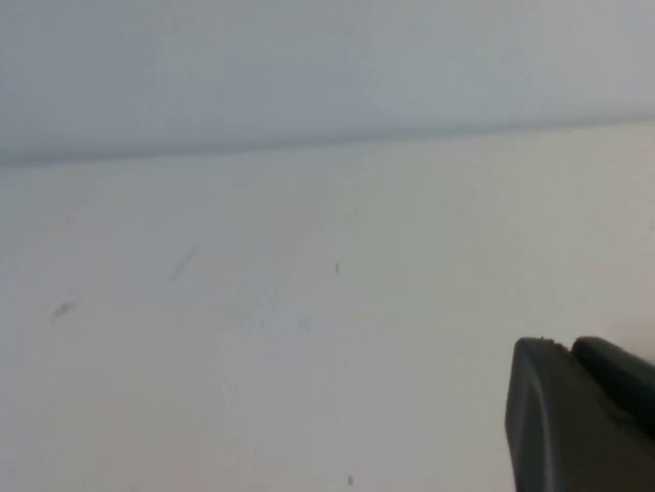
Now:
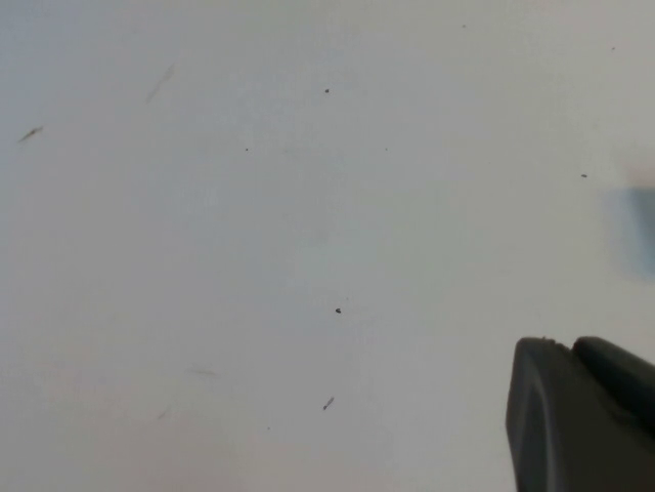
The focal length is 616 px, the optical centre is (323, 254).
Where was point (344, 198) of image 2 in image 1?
[351, 389]
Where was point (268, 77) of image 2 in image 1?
[280, 270]
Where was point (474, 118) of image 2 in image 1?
[469, 309]
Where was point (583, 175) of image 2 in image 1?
hidden
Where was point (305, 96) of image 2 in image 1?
[314, 288]
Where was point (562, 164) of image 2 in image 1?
hidden
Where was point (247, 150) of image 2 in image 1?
[260, 341]
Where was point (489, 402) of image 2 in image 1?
out of view
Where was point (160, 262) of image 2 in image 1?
[175, 458]
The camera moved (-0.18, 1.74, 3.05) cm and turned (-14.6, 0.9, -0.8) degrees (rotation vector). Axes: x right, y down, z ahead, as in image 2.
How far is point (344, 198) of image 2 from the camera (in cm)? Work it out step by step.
In image 1: (351, 389)
Lens distortion: small
With the camera's turn undone = (351, 389) rotated by (14.6, -0.9, 0.8) degrees = (340, 230)
Shift in y = 230 - 198 = 32 px
Pixels from centre = 230 - 254 = -24 px
Depth = (focal length * move down - pixels from centre * move ahead) / shift = (616 * 1.74 - (-24) * 3.05) / 32 = (1071.84 - (-73.2)) / 32 = 1145.04 / 32 = 35.8 cm
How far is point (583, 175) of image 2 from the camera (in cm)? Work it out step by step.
In image 1: hidden, so can't triangulate
Depth by eye: about 35.3 cm
